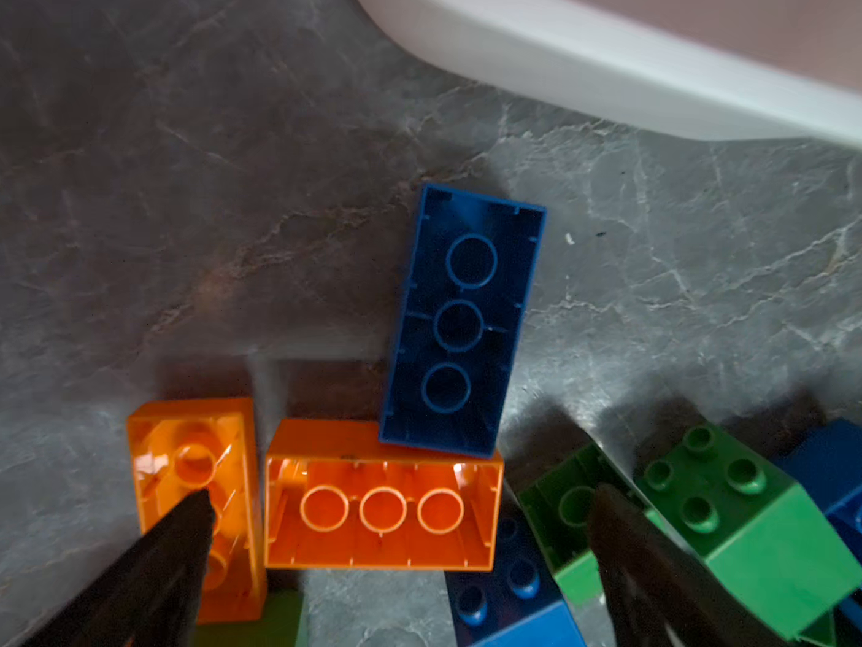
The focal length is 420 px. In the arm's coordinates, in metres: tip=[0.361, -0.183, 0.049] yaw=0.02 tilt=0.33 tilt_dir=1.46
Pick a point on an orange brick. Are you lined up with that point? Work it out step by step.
Orange brick: at (365, 504)
Going straight down, the gripper lands at: (393, 465)
Gap right in the picture ≈ -0.007 m
Gap up in the picture ≈ -0.014 m
Picture right, in the arm's axes = (cos(yaw), sin(yaw)) = (cos(0.02), sin(0.02)) = (1.000, 0.020)
Picture up, in the arm's axes = (-sin(yaw), cos(yaw)) = (-0.020, 1.000)
Move = gap right · picture right + gap up · picture up = -0.007 · (1.000, 0.020) + (-0.014) · (-0.020, 1.000) = (-0.007, -0.014) m
Goal = tip + move = (0.361, -0.183) + (-0.007, -0.014) = (0.354, -0.197) m
Distance to move = √((-0.007)² + (-0.014)²) = 0.016 m
Lined up (within 0.02 m)? 0.016 < 0.02, so yes
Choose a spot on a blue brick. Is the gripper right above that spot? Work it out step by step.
Blue brick: at (476, 244)
Going straight down, the gripper lands at: (393, 465)
Gap right in the picture ≈ 0.022 m
Gap up in the picture ≈ 0.056 m
Picture right, in the arm's axes = (cos(yaw), sin(yaw)) = (cos(0.02), sin(0.02)) = (1.000, 0.020)
Picture up, in the arm's axes = (-sin(yaw), cos(yaw)) = (-0.020, 1.000)
Move = gap right · picture right + gap up · picture up = 0.022 · (1.000, 0.020) + 0.056 · (-0.020, 1.000) = (0.021, 0.056) m
Goal = tip + move = (0.361, -0.183) + (0.021, 0.056) = (0.382, -0.127) m
Distance to move = √(0.021² + 0.056²) = 0.060 m
Lined up (within 0.02 m)? 0.060 ≥ 0.02, so no
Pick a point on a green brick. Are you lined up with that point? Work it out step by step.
Green brick: at (742, 512)
Going straight down, the gripper lands at: (393, 465)
Gap right in the picture ≈ 0.095 m
Gap up in the picture ≈ -0.013 m
Picture right, in the arm's axes = (cos(yaw), sin(yaw)) = (cos(0.02), sin(0.02)) = (1.000, 0.020)
Picture up, in the arm's axes = (-sin(yaw), cos(yaw)) = (-0.020, 1.000)
Move = gap right · picture right + gap up · picture up = 0.095 · (1.000, 0.020) + (-0.013) · (-0.020, 1.000) = (0.095, -0.011) m
Goal = tip + move = (0.361, -0.183) + (0.095, -0.011) = (0.456, -0.194) m
Distance to move = √(0.095² + (-0.011)²) = 0.096 m
Lined up (within 0.02 m)? 0.096 ≥ 0.02, so no
